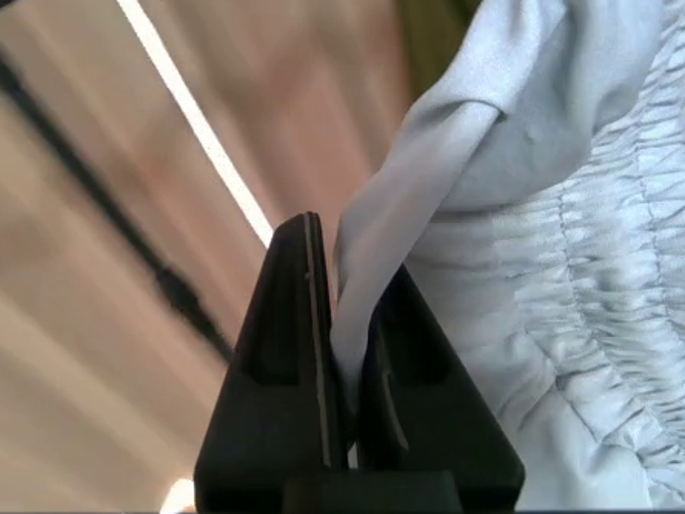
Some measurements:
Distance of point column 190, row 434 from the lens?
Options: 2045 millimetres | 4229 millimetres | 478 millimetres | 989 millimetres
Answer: 989 millimetres
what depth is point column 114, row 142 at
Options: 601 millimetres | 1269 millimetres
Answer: 601 millimetres
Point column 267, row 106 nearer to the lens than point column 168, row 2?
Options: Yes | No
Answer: No
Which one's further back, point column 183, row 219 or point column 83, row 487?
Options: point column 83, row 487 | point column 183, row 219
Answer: point column 83, row 487
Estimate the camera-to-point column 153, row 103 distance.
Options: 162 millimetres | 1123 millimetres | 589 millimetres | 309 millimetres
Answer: 589 millimetres
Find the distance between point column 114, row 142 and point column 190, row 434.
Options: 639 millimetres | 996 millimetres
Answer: 639 millimetres
